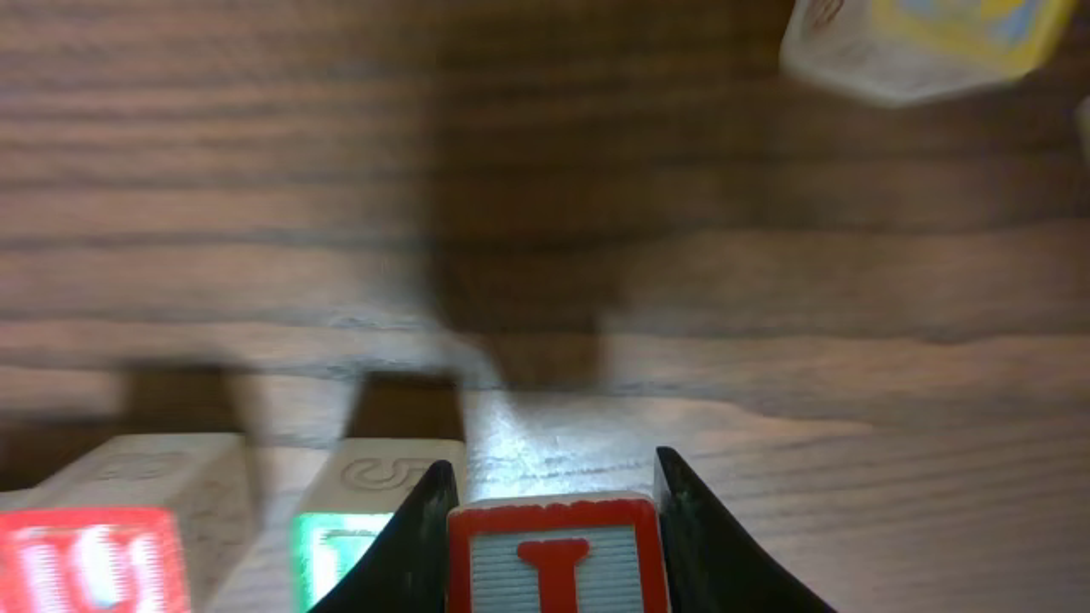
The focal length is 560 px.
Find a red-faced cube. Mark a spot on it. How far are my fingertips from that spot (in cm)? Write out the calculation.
Where the fingertips would meet: at (538, 506), depth ≈ 9.5 cm
Red-faced cube: at (557, 554), depth ≈ 7.4 cm
Forward = object depth − fingertip depth = 7.4 − 9.5 = -2.1 cm
Right of the fingertips ≈ 0.3 cm
Down from the fingertips ≈ -0.1 cm
Distance = √(forward² + right² + down²) = √((-2.1)² + 0.3² + (-0.1)²) = 2.1 cm
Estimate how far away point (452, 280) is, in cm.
12.2
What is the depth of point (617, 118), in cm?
11.6
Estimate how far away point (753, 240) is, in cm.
12.3
